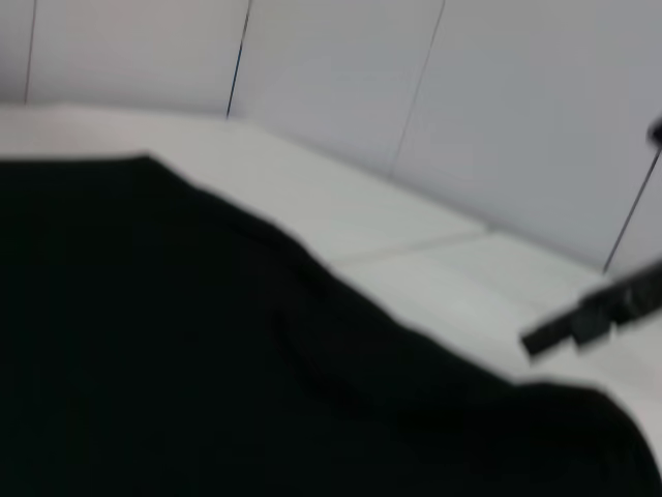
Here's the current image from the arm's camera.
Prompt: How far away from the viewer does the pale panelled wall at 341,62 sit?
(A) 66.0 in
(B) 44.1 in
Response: B

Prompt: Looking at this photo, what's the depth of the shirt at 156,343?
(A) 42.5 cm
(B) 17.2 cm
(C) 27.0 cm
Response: A

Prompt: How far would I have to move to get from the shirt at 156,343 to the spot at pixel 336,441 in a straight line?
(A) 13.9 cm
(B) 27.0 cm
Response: A

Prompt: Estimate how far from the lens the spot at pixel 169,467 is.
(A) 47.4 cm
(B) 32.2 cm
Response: B

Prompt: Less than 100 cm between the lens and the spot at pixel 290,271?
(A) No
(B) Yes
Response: B

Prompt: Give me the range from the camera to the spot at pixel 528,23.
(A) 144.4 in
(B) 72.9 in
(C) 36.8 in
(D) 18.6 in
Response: C

